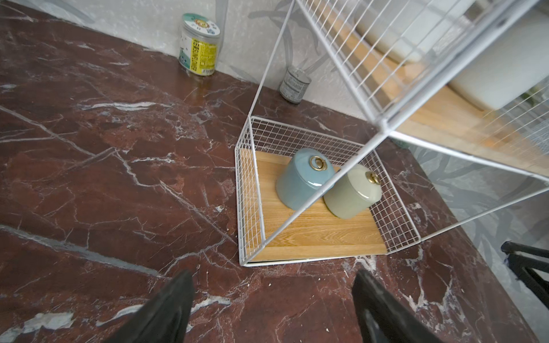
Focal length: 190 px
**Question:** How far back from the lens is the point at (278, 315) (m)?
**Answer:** Maybe 0.250 m.

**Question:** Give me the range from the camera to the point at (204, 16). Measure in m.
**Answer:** Roughly 0.430 m.

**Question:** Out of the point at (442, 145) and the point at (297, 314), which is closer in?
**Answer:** The point at (442, 145) is closer to the camera.

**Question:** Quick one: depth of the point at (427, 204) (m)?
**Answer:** 0.575 m, roughly.

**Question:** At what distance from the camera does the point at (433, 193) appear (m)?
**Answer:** 0.639 m.

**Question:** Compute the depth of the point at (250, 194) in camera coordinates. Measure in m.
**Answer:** Maybe 0.306 m.

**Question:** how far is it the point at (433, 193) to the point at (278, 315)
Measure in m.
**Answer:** The distance is about 0.664 m.

